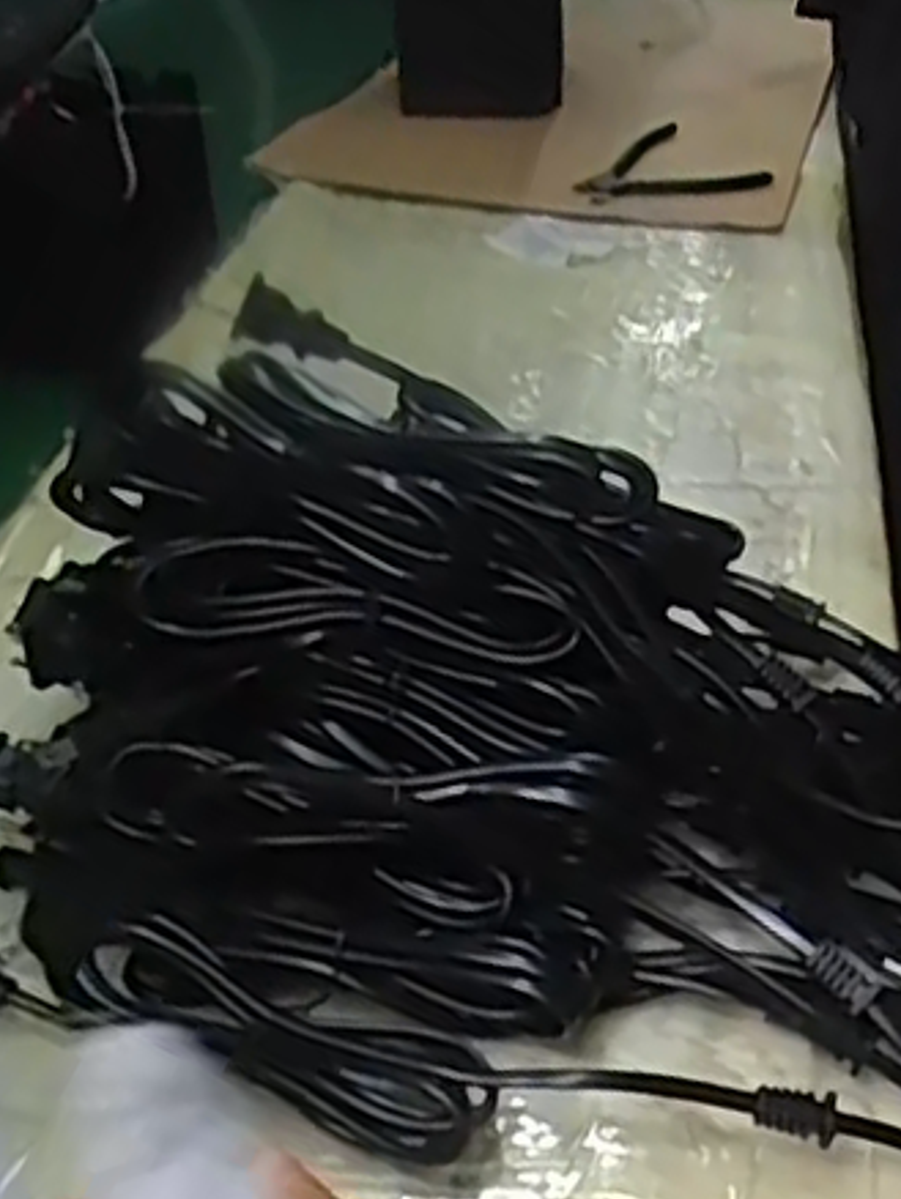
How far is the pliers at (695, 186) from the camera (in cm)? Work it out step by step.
Opposite edges: (574, 185), (774, 178)
Real size across the line of sight ≈ 15.0 cm
Size in pixels = √((774 − 574)² + (185 − 178)²) = 200 px
Focal length ≈ 1530 px
Distance = focal length × real size / size in pixels = 1530 × 15.0 / 200 = 114.8 cm
